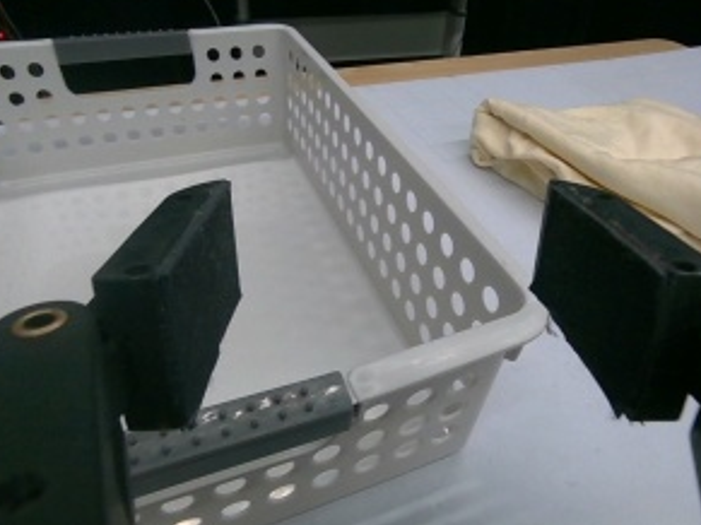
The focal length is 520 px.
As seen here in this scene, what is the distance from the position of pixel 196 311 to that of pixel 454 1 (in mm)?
1878

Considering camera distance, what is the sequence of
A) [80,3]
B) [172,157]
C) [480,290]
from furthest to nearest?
[80,3] > [172,157] > [480,290]

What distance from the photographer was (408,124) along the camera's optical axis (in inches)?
16.65

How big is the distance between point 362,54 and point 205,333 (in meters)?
1.813

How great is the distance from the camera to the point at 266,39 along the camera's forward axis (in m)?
0.340

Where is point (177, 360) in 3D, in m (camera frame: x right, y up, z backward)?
(-0.026, -0.014, -0.078)

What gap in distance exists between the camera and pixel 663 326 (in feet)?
0.247

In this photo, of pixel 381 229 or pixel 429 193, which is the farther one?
pixel 381 229

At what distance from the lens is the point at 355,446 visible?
0.164 metres

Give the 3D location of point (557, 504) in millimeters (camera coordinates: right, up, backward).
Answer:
(75, -88, -188)

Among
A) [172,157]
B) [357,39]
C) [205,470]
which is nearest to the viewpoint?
[205,470]

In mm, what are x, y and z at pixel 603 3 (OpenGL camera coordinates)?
(696, 713, -1401)

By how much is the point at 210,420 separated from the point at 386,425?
2.50 inches

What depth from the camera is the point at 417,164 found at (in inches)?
8.10

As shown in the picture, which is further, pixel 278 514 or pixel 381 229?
pixel 381 229

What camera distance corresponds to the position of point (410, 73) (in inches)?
21.69

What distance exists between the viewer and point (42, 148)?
0.329 meters

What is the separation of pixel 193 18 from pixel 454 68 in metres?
1.203

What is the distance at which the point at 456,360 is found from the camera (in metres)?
0.132

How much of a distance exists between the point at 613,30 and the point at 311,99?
141.1 centimetres

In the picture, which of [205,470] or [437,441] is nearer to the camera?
[205,470]

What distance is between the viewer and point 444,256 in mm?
193
